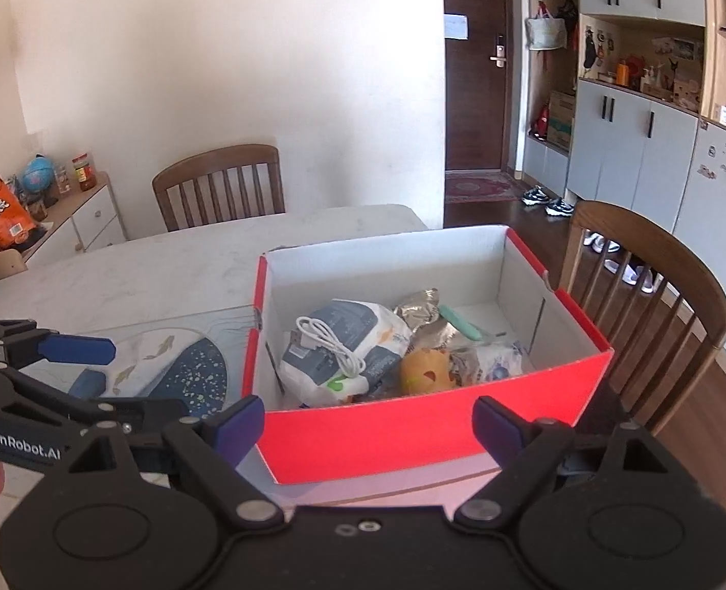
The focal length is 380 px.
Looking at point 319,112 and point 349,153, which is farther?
point 349,153

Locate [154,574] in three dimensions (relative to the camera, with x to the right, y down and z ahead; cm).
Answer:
(-2.9, 3.8, 3.6)

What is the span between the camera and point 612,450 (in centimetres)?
6.6

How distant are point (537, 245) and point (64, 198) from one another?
241.3cm

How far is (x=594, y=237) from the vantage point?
2000mm

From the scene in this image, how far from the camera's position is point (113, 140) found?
3.623ft

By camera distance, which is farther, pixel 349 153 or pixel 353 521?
pixel 349 153

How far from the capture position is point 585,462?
7.4 centimetres

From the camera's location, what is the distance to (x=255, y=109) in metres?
1.162

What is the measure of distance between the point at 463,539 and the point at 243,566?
0.109 feet

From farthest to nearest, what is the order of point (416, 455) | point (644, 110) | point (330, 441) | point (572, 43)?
point (572, 43) → point (644, 110) → point (416, 455) → point (330, 441)

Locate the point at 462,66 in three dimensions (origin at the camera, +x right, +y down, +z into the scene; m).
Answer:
(0.768, -1.810, 2.540)

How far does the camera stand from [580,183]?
7.090 feet

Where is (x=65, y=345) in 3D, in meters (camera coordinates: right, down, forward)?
(-0.187, 0.029, 0.184)

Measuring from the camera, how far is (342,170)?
1.346 metres

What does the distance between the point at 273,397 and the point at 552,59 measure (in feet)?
10.118

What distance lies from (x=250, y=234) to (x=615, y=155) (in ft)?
6.897

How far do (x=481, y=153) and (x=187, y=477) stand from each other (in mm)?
3356

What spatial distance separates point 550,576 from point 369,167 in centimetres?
141.1

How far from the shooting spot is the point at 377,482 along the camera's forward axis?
29.1cm

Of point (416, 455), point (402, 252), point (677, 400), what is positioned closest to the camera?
point (416, 455)

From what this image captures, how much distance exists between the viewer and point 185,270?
593mm

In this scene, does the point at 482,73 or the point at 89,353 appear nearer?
the point at 89,353
